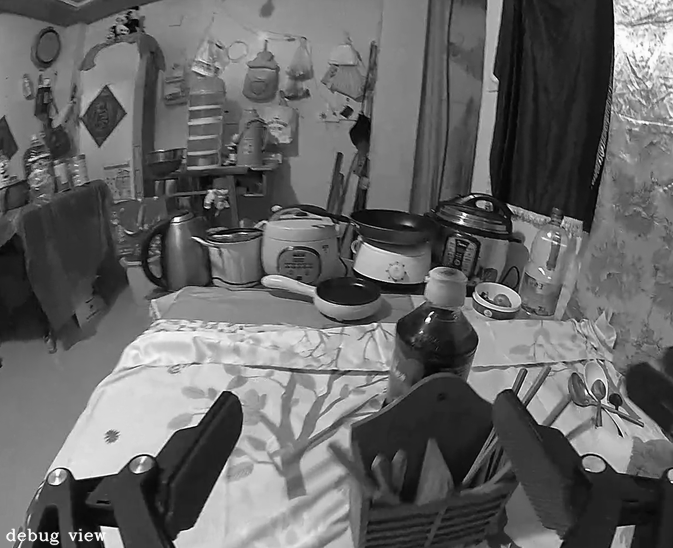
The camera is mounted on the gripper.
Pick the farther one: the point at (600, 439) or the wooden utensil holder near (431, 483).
The point at (600, 439).
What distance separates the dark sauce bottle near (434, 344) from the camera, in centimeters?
26.2 centimetres.
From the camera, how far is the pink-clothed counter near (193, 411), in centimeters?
43.7 centimetres.
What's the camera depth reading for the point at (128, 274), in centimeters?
174.7 centimetres.
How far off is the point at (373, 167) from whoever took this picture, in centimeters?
220.9 centimetres.
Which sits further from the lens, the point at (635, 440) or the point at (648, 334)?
The point at (648, 334).
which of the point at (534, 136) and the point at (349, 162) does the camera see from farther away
The point at (349, 162).
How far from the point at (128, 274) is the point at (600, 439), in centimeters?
217.5 centimetres.
